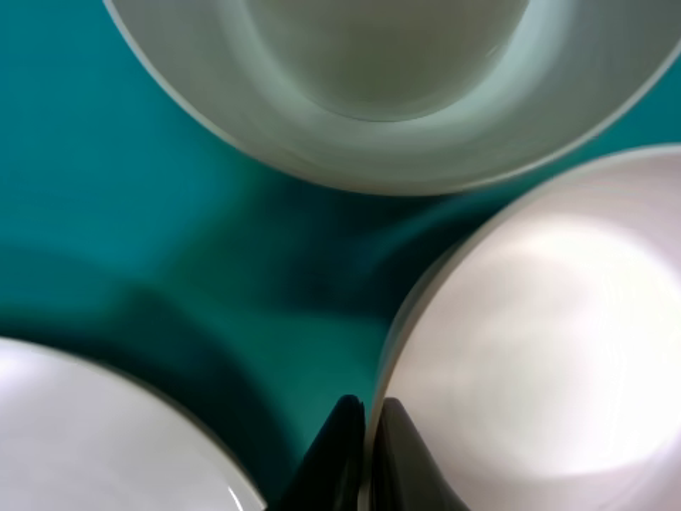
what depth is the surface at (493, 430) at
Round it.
roughly 13 cm
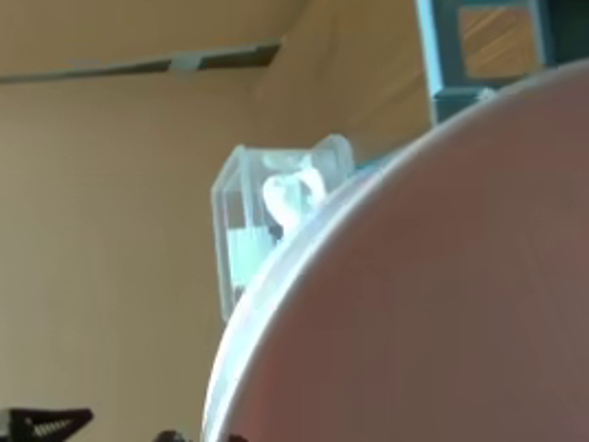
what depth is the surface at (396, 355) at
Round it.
roughly 12 cm
